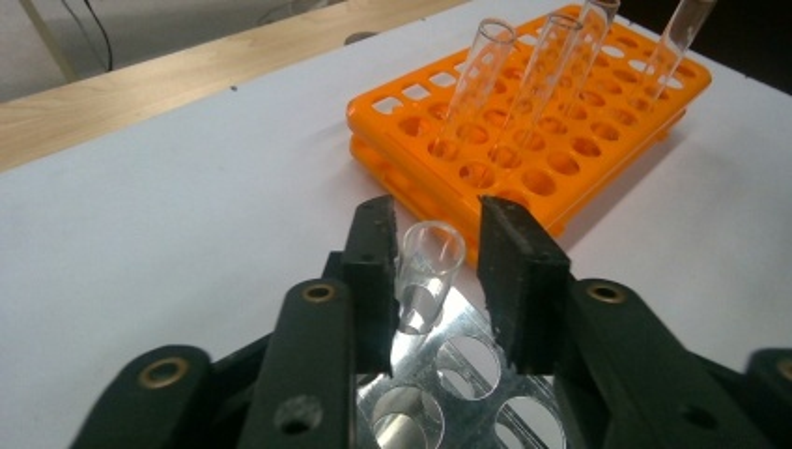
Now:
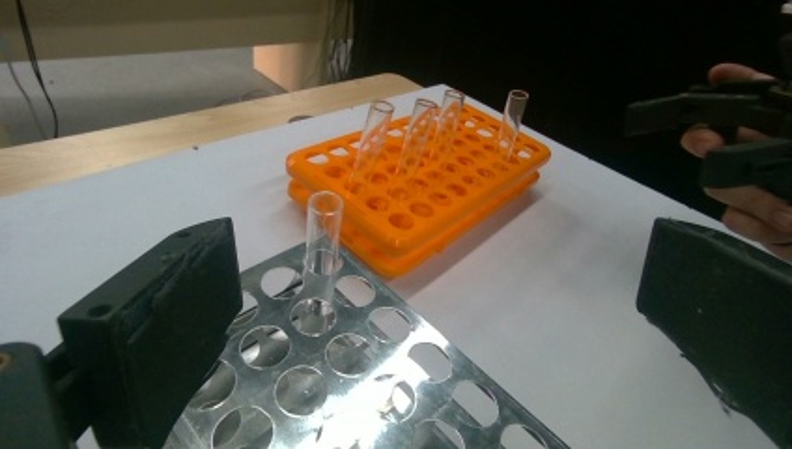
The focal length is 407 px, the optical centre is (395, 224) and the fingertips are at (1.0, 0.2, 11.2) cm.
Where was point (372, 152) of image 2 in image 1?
[468, 95]
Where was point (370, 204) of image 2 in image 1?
[464, 176]
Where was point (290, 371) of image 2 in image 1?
out of view
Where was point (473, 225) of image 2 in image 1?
[598, 190]
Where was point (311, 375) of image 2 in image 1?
out of view
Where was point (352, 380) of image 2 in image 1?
out of view
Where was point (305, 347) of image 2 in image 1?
out of view
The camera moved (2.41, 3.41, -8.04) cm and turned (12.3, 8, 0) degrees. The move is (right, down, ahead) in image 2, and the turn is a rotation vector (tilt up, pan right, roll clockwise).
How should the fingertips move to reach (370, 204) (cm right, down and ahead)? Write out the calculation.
Same point in image 1: (464, 176)
Lens distortion: small
Without the rotation = (464, 176) rotated by (-12.3, -8, 0) degrees = (406, 264)
Shift in y = 264 - 204 = 60 px
Pixels from centre = 264 - 224 = 40 px
Depth = (focal length * move down - pixels from centre * move ahead) / shift = (407 * 3.41 - 40 * (-8.04)) / 60 = (1387.87 - (-321.6)) / 60 = 1709.47 / 60 = 28.5 cm
Right of the camera = (x - centre x) * depth / focal length = (370 - 395) * 28.5 / 407 = -1.8 cm
Down from the camera = (y - centre y) * depth / focal length = (204 - 224) * 28.5 / 407 = -1.4 cm
Offset = (right, down, depth) - fingertips = (-1.8, -1.4, 28.5) - (1.0, 0.2, 11.2) = (-2.8, -1.6, 17.3) cm
If I closed now, would that point be between the fingertips? no
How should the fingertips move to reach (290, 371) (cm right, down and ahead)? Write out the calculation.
Same point in image 1: out of view, so can't triangulate
Estimated depth ≈ 15.1 cm
Right of the camera = (x - centre x) * depth / focal length = (290 - 395) * 15.1 / 407 = -3.9 cm
Down from the camera = (y - centre y) * depth / focal length = (371 - 224) * 15.1 / 407 = 5.5 cm
Offset = (right, down, depth) - fingertips = (-3.9, 5.5, 15.1) - (1.0, 0.2, 11.2) = (-4.9, 5.3, 3.9) cm
If I closed now, would that point be between the fingertips? no
